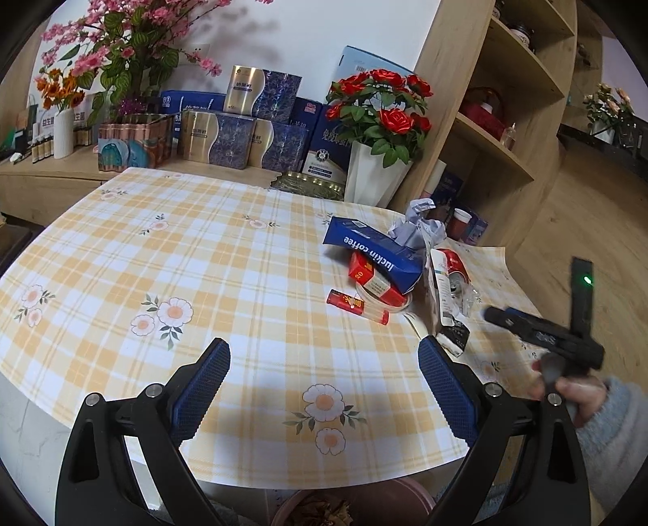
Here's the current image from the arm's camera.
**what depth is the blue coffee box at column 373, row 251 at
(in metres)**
0.321 metres

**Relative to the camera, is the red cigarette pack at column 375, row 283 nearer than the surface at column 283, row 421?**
no

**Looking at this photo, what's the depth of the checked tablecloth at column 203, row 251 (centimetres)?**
31.3 centimetres

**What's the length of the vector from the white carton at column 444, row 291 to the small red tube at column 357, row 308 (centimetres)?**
12.6 centimetres

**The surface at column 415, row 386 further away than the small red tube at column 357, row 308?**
no

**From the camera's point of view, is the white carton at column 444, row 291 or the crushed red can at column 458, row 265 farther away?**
the crushed red can

